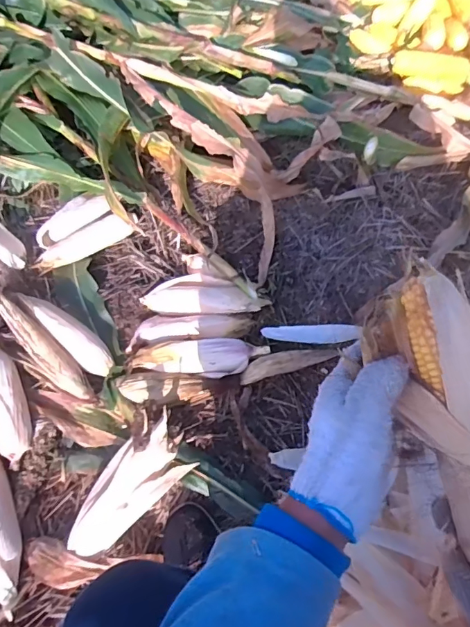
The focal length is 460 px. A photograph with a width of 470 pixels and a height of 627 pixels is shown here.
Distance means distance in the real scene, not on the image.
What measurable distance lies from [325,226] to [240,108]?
363 millimetres

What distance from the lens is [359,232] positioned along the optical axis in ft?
3.331

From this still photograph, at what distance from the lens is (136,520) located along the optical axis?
756mm

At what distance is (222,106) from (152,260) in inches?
16.28

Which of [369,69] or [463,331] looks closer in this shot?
[463,331]

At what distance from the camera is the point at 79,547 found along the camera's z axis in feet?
2.410

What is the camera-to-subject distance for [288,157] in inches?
46.00

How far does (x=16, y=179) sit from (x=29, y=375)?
0.528 m

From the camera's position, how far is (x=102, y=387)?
0.866 meters

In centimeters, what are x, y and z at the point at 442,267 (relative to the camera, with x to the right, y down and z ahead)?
(42.7, -9.5, 94.5)

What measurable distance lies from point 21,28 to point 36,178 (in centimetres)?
42.3

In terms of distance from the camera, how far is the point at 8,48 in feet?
4.032

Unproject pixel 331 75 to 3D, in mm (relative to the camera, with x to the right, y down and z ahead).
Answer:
(243, -596, 1154)

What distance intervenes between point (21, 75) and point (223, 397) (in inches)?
37.50

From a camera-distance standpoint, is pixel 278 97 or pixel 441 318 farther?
pixel 278 97

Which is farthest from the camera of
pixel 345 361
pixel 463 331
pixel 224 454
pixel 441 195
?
pixel 441 195

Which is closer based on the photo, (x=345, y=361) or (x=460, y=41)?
(x=345, y=361)

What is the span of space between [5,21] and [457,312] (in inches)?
55.84

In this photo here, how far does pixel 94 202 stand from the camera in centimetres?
109.3

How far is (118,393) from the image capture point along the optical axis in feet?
2.786

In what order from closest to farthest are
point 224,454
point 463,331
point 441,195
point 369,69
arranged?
1. point 463,331
2. point 224,454
3. point 441,195
4. point 369,69

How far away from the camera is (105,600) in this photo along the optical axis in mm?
333

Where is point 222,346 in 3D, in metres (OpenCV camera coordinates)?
(-0.023, 0.062, 0.868)
